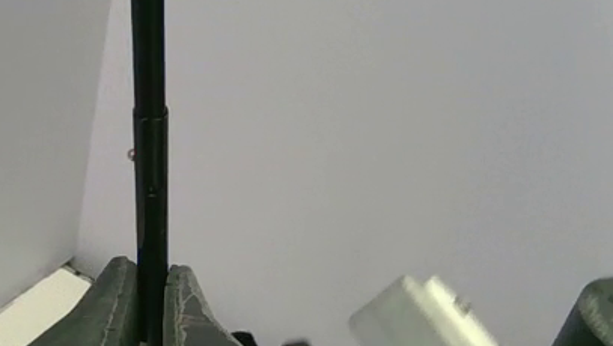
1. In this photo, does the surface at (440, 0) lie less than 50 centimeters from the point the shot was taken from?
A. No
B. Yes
A
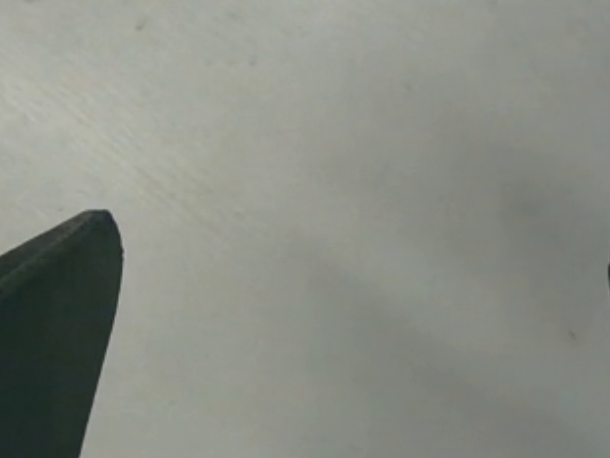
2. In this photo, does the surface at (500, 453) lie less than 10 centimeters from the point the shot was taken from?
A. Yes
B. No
B
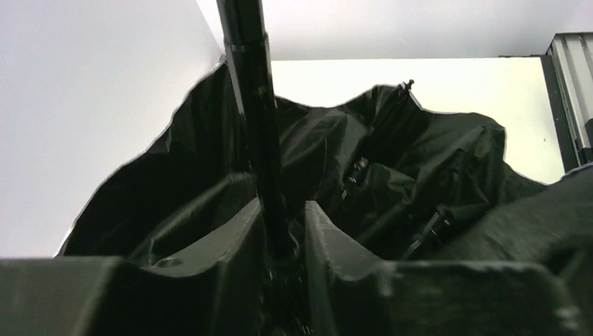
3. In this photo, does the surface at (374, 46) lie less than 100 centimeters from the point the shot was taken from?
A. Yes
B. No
A
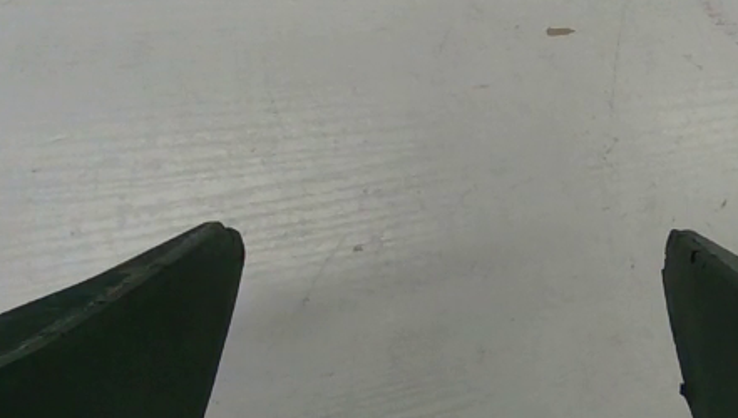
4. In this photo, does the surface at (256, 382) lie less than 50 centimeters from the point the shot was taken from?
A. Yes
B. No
A
